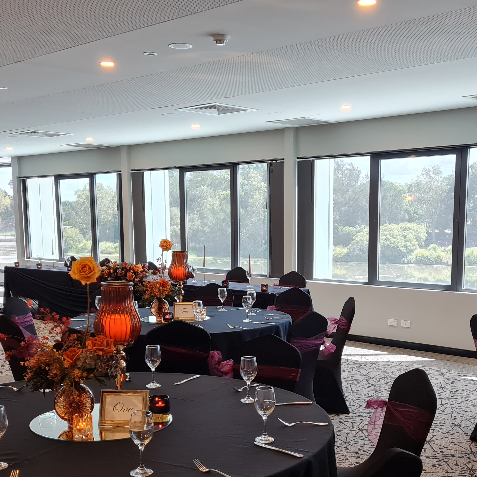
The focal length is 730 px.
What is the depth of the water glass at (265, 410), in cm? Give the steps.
Endpoints: (264, 385), (264, 443)
Real size ≈ 21.2 cm
Size in pixels = 443 − 385 = 58 px
Depth = focal length × real size / size in pixels = 730 × 21.2 / 58 = 266.8 cm
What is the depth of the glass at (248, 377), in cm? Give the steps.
Endpoints: (249, 356), (246, 403)
Real size ≈ 21.3 cm
Size in pixels = √((249 − 246)² + (403 − 356)²) = 47 px
Depth = focal length × real size / size in pixels = 730 × 21.3 / 47 = 330.8 cm
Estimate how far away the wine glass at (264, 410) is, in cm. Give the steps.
Endpoints: (265, 385), (265, 443)
Real size ≈ 21.2 cm
Size in pixels = 443 − 385 = 58 px
Depth = focal length × real size / size in pixels = 730 × 21.2 / 58 = 266.8 cm
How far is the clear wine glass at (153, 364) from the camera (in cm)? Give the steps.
Endpoints: (153, 344), (153, 389)
Real size ≈ 21.6 cm
Size in pixels = 389 − 344 = 45 px
Depth = focal length × real size / size in pixels = 730 × 21.6 / 45 = 350.4 cm
